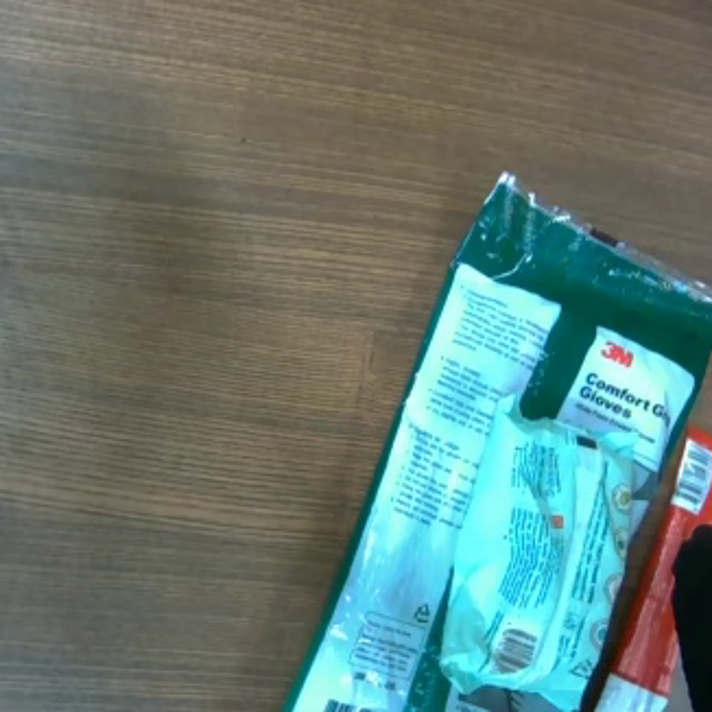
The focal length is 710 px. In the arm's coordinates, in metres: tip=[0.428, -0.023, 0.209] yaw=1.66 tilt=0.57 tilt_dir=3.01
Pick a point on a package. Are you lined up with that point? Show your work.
Package: at (573, 328)
Going straight down, the gripper lands at: (229, 446)
Error right in the image ≈ 0.156 m
Error up in the image ≈ 0.055 m
Image right, in the arm's axes = (cos(yaw), sin(yaw)) = (cos(1.66), sin(1.66)) = (-0.089, 0.996)
Image up, in the arm's axes = (-sin(yaw), cos(yaw)) = (-0.996, -0.089)
Move = error right × image right + error up × image up = 0.156 × (-0.089, 0.996) + 0.055 × (-0.996, -0.089) = (-0.069, 0.150) m
Target = tip + move = (0.428, -0.023) + (-0.069, 0.150) = (0.359, 0.127) m
Length of the move = √((-0.069)² + 0.150²) = 0.165 m
Lined up (within 0.02 m)? 0.165 ≥ 0.02, so no
